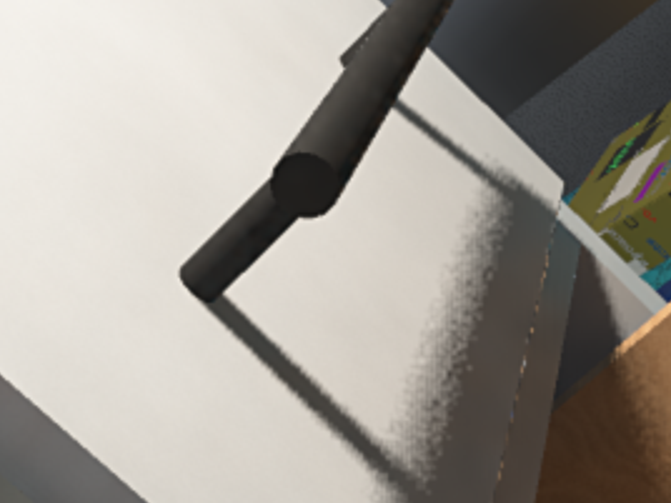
Operator: In this picture, how far from the camera is the spot at (189, 251)? I need it in mm. Reply in plain English.
Robot: The spot at (189, 251) sits 288 mm from the camera.
Operator: Length of the straight line joining the spot at (111, 426) and the spot at (351, 451)? I need it in mm. Reply in plain English.
Robot: The spot at (111, 426) and the spot at (351, 451) are 54 mm apart.
Operator: Please determine whether the spot at (111, 426) is closer to the camera than the spot at (351, 451). Yes or no?
Robot: yes
Operator: Which is the far one, the spot at (662, 248) or the spot at (599, 406)? Reply in plain English.
Robot: When the spot at (662, 248) and the spot at (599, 406) are compared by camera distance, the farther is the spot at (662, 248).
Operator: what is distance of the spot at (416, 449) to the camera
I need it in mm. Reply in plain English.
Robot: The z-distance from the camera to the spot at (416, 449) is 297 mm.
Operator: What depth does the camera see the spot at (419, 321) at? I need it in mm. Reply in plain English.
Robot: The range from the camera to the spot at (419, 321) is 334 mm.
Operator: Using depth, how far is the spot at (662, 248) from the spot at (599, 406)? I need it in mm. Reply in plain English.
Robot: Measured point to point, the spot at (662, 248) and the spot at (599, 406) are 515 mm apart.
Operator: Please compute the straight-line distance between the spot at (189, 251) and the spot at (416, 449). I need it in mm. Reply in plain English.
Robot: The spot at (416, 449) lies at a distance from the spot at (189, 251) of about 53 mm.
